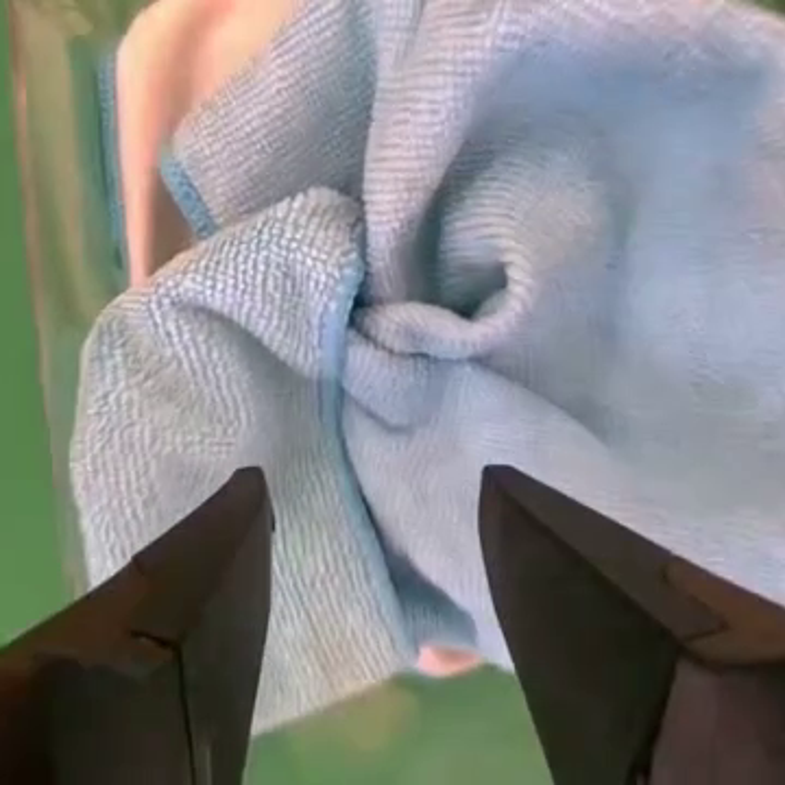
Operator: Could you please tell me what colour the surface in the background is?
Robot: It is green.
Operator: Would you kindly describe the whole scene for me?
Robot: A crumpled, ribbed cloth in pale blue-grey with blue edging fills most of the view, with a few pinkish-orange areas showing around it. Two dark gripper jaws reach in from the bottom corners, and a green background is visible at the left and bottom.
Operator: Distance and direction, both horizontal and vertical, from the gripper's aim to the light blue towel seen at (589, 328)? Measure in meters.
Robot: right 0.054m / up 0.013m
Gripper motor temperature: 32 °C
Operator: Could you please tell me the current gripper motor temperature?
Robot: It is 32 °C.
